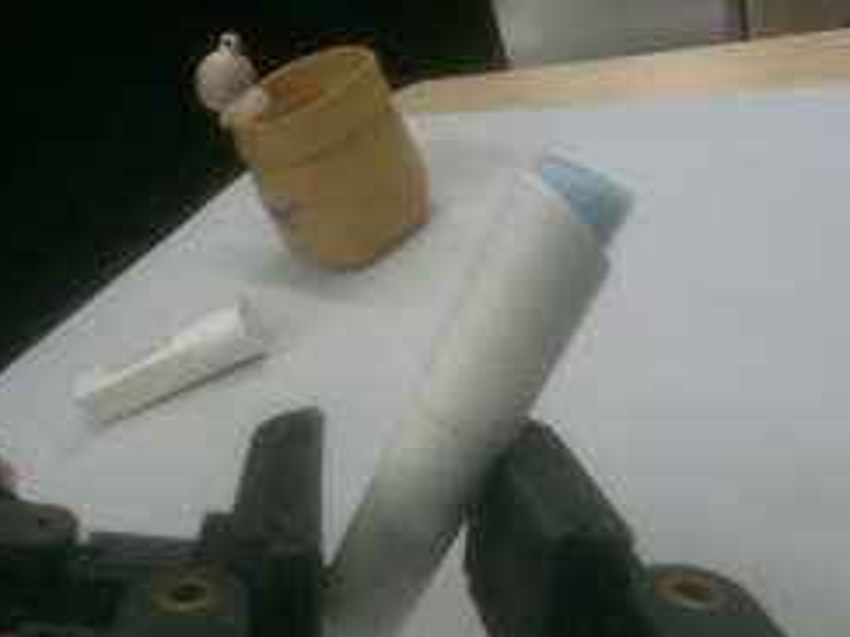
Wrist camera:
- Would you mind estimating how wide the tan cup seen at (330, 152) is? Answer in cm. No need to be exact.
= 7
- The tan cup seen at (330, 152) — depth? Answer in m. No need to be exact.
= 0.32
